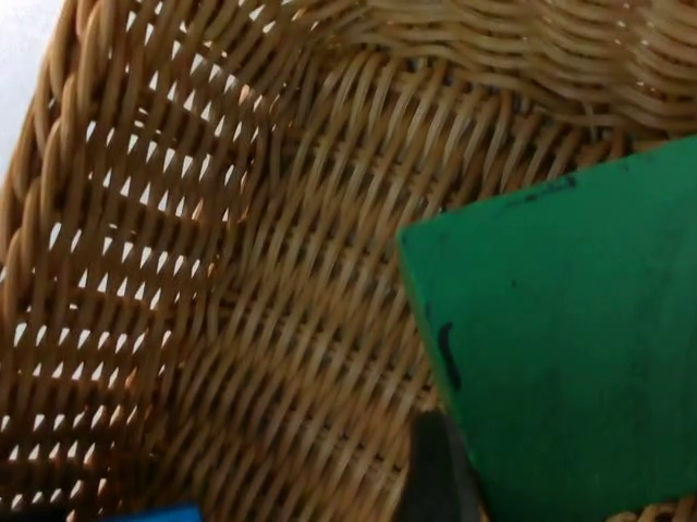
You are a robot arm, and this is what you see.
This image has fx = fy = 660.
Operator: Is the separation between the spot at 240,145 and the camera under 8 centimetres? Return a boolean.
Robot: false
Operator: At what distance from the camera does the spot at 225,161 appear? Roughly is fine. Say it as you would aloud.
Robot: eighteen centimetres
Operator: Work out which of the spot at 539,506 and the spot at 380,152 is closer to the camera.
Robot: the spot at 539,506
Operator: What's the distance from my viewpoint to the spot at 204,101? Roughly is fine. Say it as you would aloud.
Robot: seventeen centimetres
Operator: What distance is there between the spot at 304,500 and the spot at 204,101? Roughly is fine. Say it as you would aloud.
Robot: eleven centimetres
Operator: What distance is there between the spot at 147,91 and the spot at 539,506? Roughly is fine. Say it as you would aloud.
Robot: twelve centimetres
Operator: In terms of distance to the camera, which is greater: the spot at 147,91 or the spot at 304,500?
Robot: the spot at 304,500
